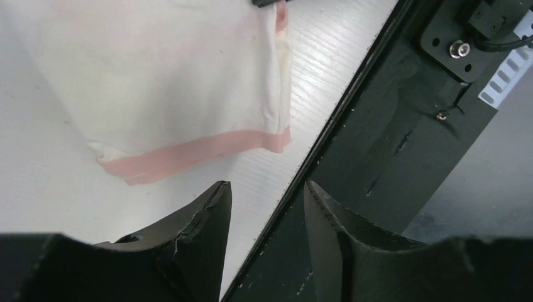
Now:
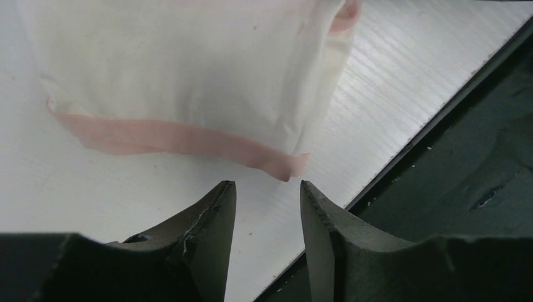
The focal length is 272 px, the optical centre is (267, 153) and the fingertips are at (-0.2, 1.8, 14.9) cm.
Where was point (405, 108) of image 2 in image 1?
[327, 81]
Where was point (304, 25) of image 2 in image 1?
[255, 36]
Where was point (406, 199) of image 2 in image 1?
[345, 154]
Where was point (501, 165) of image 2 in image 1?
[406, 116]
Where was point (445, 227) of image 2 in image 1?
[379, 171]
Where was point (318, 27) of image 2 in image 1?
[266, 32]
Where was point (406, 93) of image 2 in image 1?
[326, 70]
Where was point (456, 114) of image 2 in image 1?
[365, 81]
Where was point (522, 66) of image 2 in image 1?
[400, 40]
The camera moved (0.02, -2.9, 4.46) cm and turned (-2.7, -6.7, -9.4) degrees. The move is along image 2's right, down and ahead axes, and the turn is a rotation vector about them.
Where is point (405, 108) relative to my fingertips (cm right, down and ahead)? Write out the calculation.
Same point in image 1: (327, 81)
Lens distortion: small
Without the rotation = (327, 81) rotated by (2.7, 6.7, 9.4) degrees = (375, 78)
Disparity in x = 375 − 405 = -30 px
Pixels from centre = 375 − 267 = 108 px
Depth = (focal length × move right − pixels from centre × move ahead) / disparity = (272 × 0.02 − 108 × 4.46) / (-30) = (5.44 − 481.68) / (-30) = -476.24 / (-30) = 15.9 cm
Right of the camera ≈ 8.2 cm
Down from the camera ≈ -2.7 cm
From the fingertips = (right, down, depth) − fingertips = (8.2, -2.7, 15.9) − (-0.2, 1.8, 14.9) = (8.4, -4.5, 1.0) cm
Would the fingertips close on that exact spot? no
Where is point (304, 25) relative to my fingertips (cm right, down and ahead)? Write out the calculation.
Same point in image 1: (255, 36)
Lens distortion: small
Without the rotation = (255, 36) rotated by (2.7, 6.7, 9.4) degrees = (308, 22)
Disparity in x = 308 − 304 = 4 px, too small to triangulate
Depth ≈ 13.4 cm
Right of the camera = (x − centre x) × depth / focal length = (304 − 267) × 13.4 / 272 = 1.8 cm
Down from the camera = (y − centre y) × depth / focal length = (25 − 153) × 13.4 / 272 = -6.3 cm
From the fingertips = (right, down, depth) − fingertips = (1.8, -6.3, 13.4) − (-0.2, 1.8, 14.9) = (2.0, -8.1, -1.5) cm
Would the fingertips close on that exact spot? no
